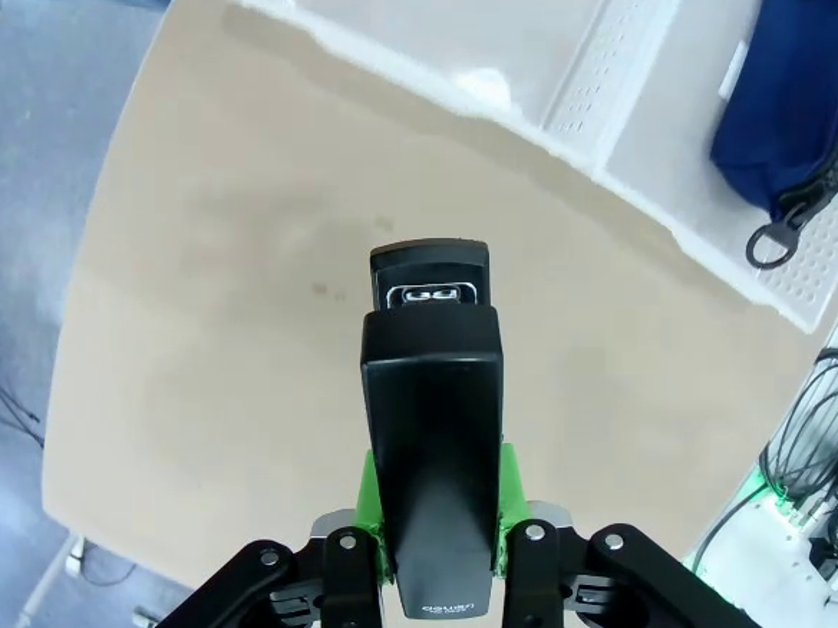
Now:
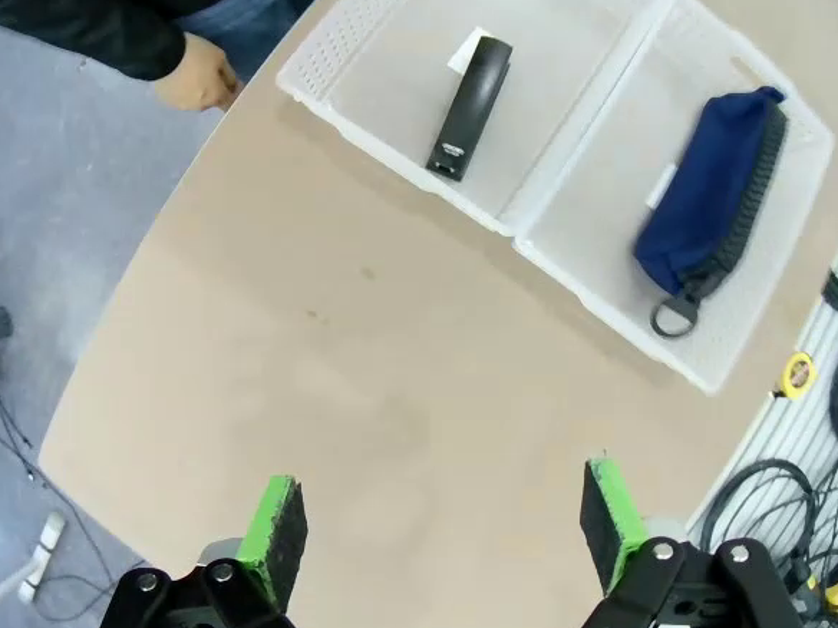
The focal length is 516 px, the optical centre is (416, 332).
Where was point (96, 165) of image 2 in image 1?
[36, 112]
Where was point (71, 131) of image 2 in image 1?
[1, 85]
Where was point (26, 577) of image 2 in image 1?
[69, 551]
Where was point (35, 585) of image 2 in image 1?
[79, 557]
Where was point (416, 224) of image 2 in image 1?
[439, 147]
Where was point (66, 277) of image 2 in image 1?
[31, 238]
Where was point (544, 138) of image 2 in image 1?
[591, 15]
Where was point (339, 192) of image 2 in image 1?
[326, 120]
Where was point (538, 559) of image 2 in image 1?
[615, 510]
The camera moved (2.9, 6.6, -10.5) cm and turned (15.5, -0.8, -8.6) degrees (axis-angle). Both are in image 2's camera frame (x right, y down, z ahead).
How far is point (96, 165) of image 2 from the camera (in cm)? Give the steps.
In image 1: (36, 112)
Lens distortion: too large to triangulate
Depth ≈ 128.4 cm
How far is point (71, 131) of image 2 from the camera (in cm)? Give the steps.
In image 1: (1, 85)
Lens distortion: too large to triangulate
Depth ≈ 127.0 cm
